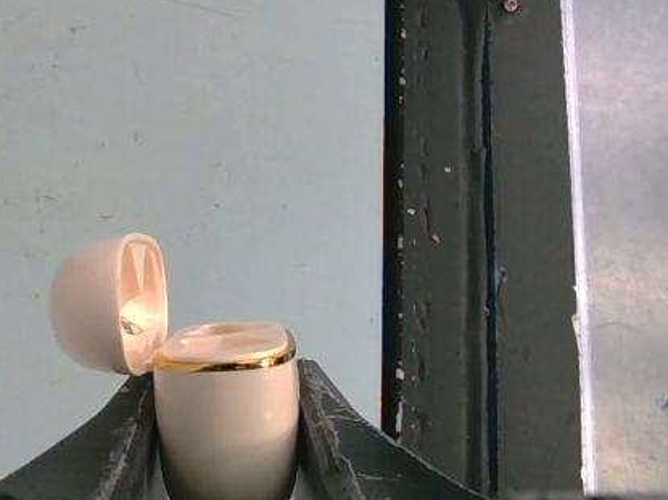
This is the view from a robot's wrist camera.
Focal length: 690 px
Report the depth value at the point at (335, 367). Measure in metres. Digits only.

0.379

Of the two, the point at (345, 460) and the point at (379, 224), which is closest to the camera?

point at (345, 460)

Does the point at (387, 161) lie farther from the camera than the point at (652, 100)? Reply YES or NO.

NO

Can you tell how far the point at (343, 103) is from the camera in metres? Digits only.

0.423

Distance of the point at (649, 274) from camera < 1 m? Reply YES or NO.

YES

